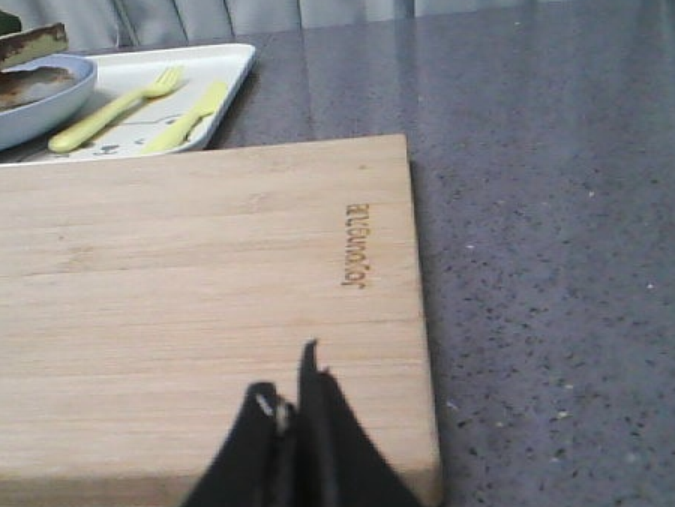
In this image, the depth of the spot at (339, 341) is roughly 238 mm.
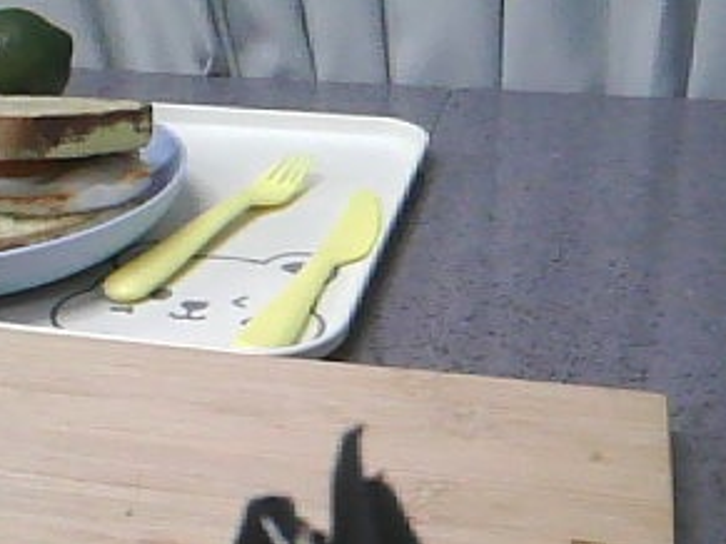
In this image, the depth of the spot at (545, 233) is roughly 581 mm.
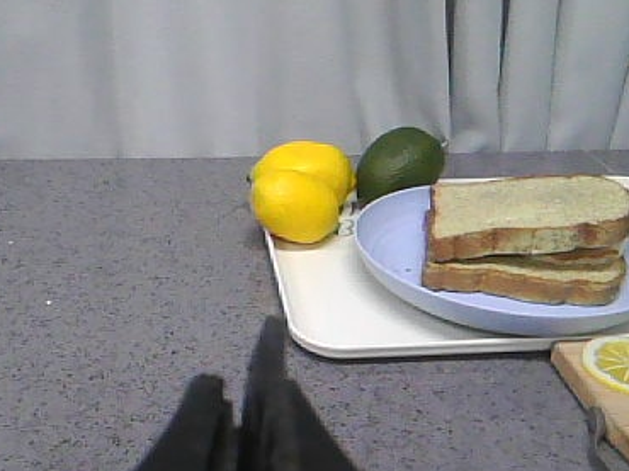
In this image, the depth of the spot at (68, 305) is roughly 582 mm.
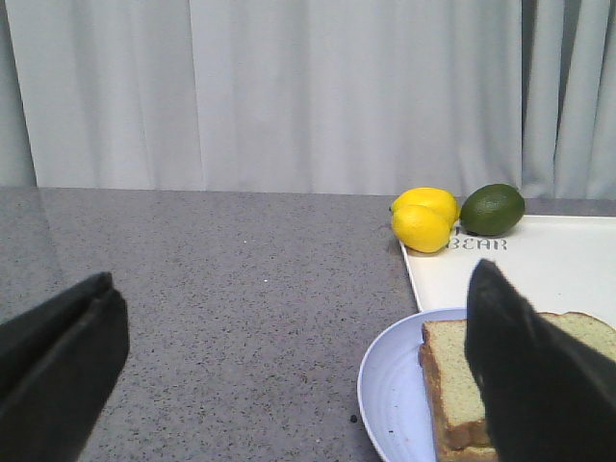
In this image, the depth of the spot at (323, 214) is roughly 718 mm.
